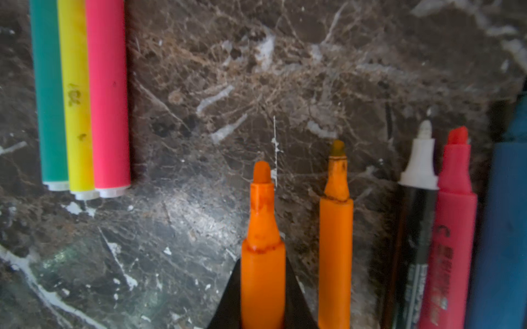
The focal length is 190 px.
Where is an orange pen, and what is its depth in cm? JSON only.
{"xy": [262, 279], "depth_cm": 6.3}
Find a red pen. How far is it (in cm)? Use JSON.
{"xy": [453, 235], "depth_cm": 7.9}
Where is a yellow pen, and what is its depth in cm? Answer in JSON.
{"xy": [81, 135], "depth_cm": 9.8}
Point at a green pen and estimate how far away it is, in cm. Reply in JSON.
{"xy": [50, 95], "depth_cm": 9.7}
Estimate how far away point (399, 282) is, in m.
0.08
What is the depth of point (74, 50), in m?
0.09
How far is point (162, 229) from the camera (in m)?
0.11
